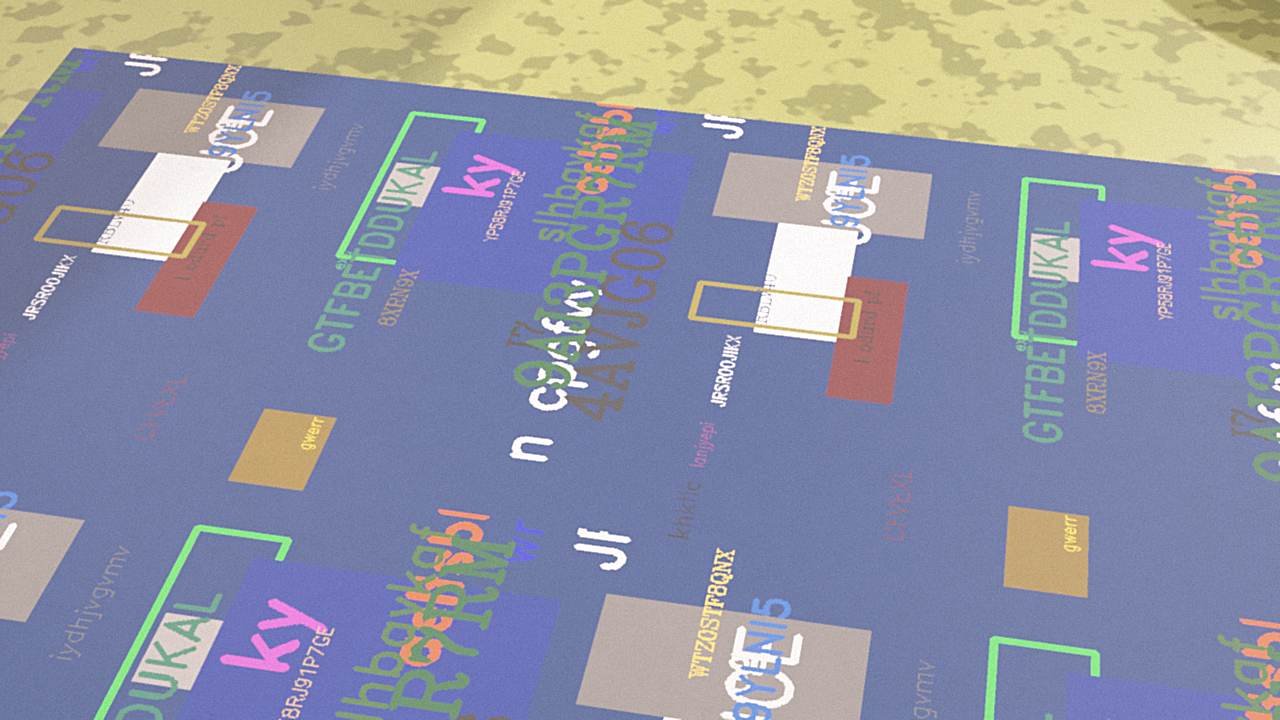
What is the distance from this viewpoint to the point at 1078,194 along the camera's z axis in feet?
0.92

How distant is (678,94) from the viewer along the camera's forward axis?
0.33 metres

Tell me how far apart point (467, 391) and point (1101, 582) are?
8.0 centimetres

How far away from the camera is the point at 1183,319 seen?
259 millimetres

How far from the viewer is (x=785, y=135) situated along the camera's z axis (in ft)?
0.96

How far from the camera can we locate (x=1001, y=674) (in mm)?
211

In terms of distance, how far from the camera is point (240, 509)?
0.23 metres

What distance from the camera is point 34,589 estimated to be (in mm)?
220

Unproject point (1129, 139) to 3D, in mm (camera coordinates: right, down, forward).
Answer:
(79, -36, 322)

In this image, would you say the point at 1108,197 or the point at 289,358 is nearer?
the point at 289,358

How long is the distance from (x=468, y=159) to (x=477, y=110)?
0.043 ft

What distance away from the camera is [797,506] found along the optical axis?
0.757ft

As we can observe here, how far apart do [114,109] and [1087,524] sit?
157 millimetres

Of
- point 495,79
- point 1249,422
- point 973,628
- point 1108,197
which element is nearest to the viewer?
point 973,628

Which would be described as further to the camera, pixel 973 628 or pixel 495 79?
pixel 495 79

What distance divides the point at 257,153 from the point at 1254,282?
0.460 ft

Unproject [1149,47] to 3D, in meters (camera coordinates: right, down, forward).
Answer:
(0.088, -0.054, 0.345)

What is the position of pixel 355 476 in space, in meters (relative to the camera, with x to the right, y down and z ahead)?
(-0.033, 0.014, 0.234)

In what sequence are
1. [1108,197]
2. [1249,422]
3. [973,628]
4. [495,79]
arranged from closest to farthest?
[973,628], [1249,422], [1108,197], [495,79]

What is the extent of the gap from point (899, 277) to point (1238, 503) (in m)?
0.06

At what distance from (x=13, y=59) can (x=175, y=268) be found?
0.311ft

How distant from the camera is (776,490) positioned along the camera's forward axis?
0.23m

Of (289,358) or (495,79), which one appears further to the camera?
(495,79)
